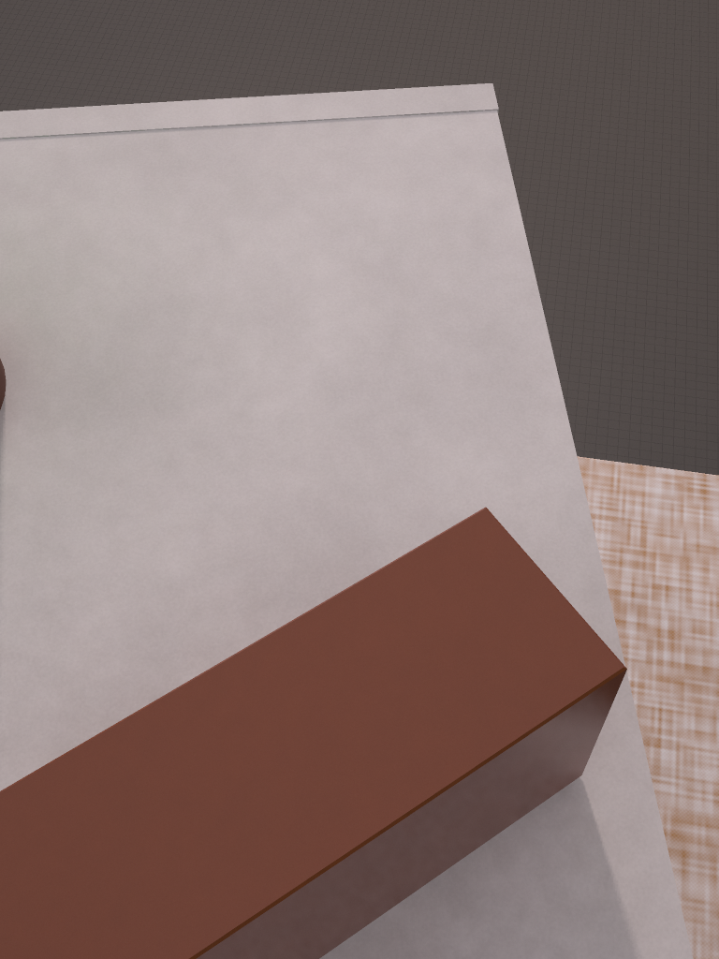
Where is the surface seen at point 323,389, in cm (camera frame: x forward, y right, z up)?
(30.9, -1.0, 2.4)

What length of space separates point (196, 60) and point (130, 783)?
1.98 meters

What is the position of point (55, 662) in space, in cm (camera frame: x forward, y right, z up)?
(26.4, -7.0, -4.2)

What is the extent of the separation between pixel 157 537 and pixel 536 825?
0.11m

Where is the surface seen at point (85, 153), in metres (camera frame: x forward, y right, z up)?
(0.364, -0.087, 0.103)

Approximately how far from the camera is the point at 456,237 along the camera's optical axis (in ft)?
1.12

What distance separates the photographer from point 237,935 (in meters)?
0.18

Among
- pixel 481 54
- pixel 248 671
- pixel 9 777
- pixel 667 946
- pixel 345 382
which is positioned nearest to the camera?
pixel 248 671

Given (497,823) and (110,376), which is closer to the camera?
(497,823)

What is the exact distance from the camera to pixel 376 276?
1.090 ft

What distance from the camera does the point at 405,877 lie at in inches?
8.64

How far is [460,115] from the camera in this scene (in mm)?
373

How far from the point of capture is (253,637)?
0.27 meters

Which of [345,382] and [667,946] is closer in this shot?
[667,946]

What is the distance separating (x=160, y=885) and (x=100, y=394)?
0.518 ft

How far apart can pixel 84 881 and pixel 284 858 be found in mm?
32

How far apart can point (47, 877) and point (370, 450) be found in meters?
0.14

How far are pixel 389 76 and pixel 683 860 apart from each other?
5.385 ft

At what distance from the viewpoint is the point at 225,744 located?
0.20 m

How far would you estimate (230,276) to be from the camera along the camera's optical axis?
33.3 centimetres

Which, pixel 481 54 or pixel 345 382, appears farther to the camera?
pixel 481 54

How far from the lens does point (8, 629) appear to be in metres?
0.27

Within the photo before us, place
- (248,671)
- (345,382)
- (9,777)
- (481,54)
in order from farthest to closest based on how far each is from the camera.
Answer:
(481,54)
(345,382)
(9,777)
(248,671)
